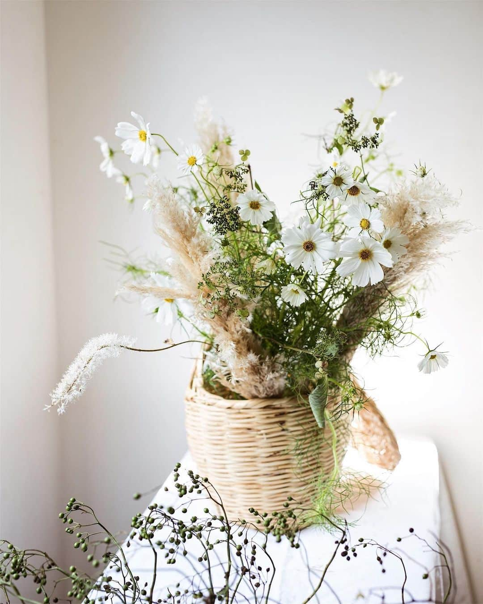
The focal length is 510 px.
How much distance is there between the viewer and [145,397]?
4.18ft

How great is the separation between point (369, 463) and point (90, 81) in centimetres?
106

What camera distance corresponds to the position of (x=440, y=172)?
43.1 inches

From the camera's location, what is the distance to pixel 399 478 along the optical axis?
1.00 meters

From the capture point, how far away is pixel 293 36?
114 cm

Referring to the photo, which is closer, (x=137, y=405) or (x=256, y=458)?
(x=256, y=458)

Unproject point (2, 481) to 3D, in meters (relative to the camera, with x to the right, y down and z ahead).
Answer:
(-0.48, 0.36, 1.03)

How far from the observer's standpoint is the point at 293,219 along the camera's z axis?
0.98m

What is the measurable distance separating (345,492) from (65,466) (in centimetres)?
78

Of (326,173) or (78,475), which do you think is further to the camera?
(78,475)

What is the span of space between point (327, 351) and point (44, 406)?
0.79m

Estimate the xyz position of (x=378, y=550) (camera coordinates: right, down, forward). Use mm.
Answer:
(207, 376, 769)

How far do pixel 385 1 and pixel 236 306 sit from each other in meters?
0.83

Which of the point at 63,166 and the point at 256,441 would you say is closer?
the point at 256,441

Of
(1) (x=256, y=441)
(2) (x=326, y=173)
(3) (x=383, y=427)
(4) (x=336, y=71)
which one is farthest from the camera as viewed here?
(4) (x=336, y=71)

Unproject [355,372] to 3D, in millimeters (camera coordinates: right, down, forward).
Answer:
(245, 152, 1089)

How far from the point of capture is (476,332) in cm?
112

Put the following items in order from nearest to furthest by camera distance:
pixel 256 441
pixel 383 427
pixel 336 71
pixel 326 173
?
1. pixel 326 173
2. pixel 256 441
3. pixel 383 427
4. pixel 336 71

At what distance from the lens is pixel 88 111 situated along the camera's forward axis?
122cm

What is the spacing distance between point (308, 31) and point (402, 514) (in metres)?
1.01

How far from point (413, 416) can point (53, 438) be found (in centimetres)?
87

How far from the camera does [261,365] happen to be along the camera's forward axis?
2.41 feet

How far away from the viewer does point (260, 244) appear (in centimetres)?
76
